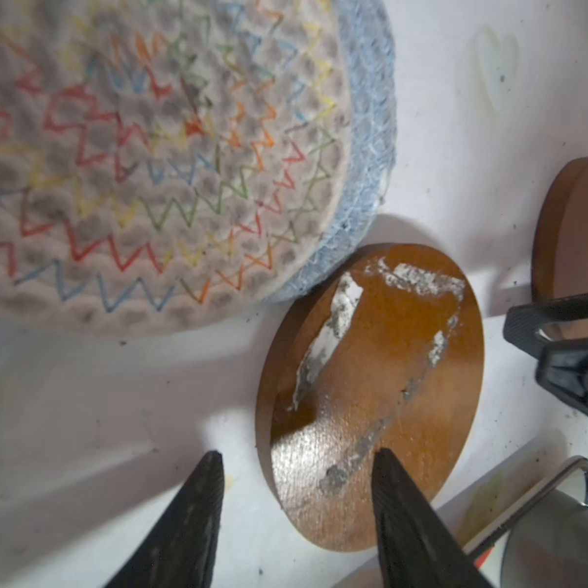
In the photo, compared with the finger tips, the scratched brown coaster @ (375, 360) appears higher.
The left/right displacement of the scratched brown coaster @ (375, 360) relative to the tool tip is 1.1 inches right.
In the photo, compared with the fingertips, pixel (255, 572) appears lower.
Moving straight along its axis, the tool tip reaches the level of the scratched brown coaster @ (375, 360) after 1.3 inches.
